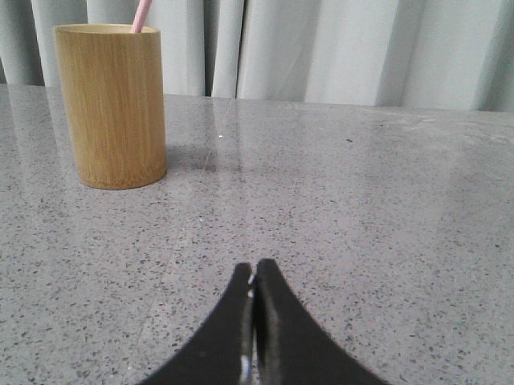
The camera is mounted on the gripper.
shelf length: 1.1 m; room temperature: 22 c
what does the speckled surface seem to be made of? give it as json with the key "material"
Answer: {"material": "stone, possibly granite"}
The spot at (x=142, y=14) is the target. How far do I shift sideways and vertically to align? A rough figure will do. Reply in plain English.
Answer: 0.09 meters left and 0.08 meters up to line up with the spot at (x=142, y=14).
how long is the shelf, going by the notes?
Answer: 1.1 m
What's the approach distance from the fingertips to the spot at (x=142, y=14)? A rough figure will do. Reply in plain English.
Answer: About 0.22 meters.
Calculate the tool-frame translation, excluding approach, that aligns the gripper with the wooden cup at (x=113, y=105). A rough figure will do. Reply in plain English.
Answer: The offset is 0.11 meters left and 0.02 meters up.
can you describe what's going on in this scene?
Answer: a tan, wood-look cup with a thin pink stick in it stands on a speckled grey countertop, toward the left. behind it is a pale panelled surface, and a dark pointed shape, likely part of the gripper, sticks up from the bottom edge. the rest of the counter looks empty.
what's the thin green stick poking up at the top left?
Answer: the stick is pink, not green
